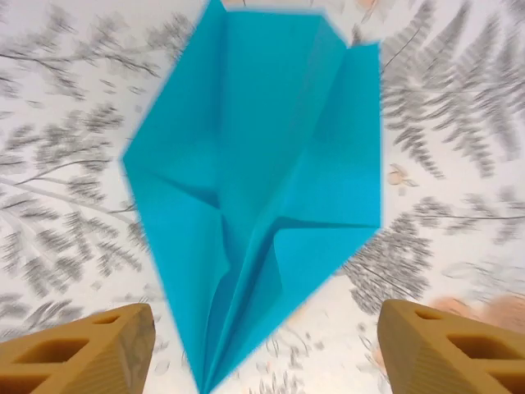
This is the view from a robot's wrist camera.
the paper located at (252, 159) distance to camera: 16 centimeters
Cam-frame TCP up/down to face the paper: Up
